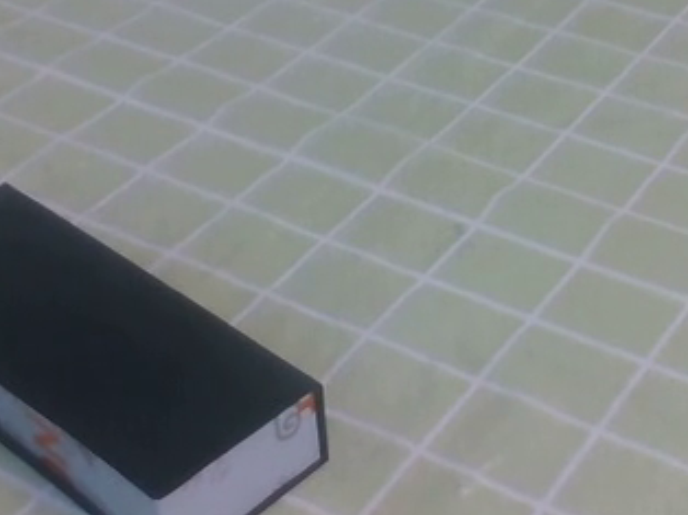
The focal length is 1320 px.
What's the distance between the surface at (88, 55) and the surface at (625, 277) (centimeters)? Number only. 31.1
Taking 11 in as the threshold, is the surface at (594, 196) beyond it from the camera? yes
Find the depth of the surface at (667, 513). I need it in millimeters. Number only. 427
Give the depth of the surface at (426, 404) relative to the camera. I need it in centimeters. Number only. 47.6
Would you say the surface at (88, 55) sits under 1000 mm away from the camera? yes
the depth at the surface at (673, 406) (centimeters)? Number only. 46.5
